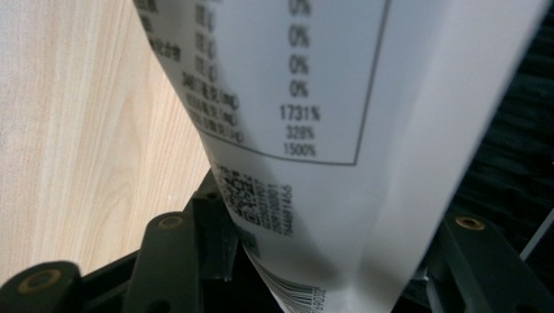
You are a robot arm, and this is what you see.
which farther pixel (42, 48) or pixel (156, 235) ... pixel (42, 48)
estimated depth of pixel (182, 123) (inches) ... 11
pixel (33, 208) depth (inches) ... 7
